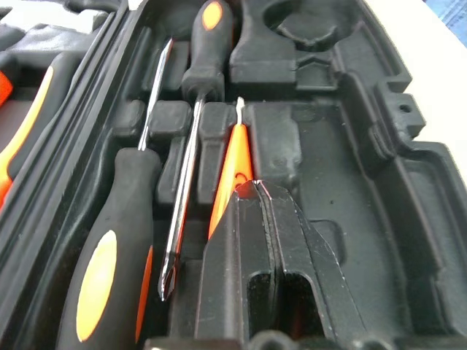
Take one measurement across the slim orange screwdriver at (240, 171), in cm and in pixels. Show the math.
Real span ~ 1.2 cm
Opposite edges: (222, 167), (252, 174)
Apparent span = sqrt((252 - 222)**2 + (174 - 167)**2) = 31 px
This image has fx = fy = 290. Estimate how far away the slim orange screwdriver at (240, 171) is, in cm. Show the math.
Distance = focal length * real span / apparent span = 290 * 1.2 / 31 = 11.2 cm
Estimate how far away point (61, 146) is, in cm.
11.0
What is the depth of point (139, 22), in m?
0.164
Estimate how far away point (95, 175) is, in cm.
10.9
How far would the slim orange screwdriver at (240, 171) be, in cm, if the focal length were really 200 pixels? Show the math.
Distance = focal length * real span / apparent span = 200 * 1.2 / 31 = 7.7 cm
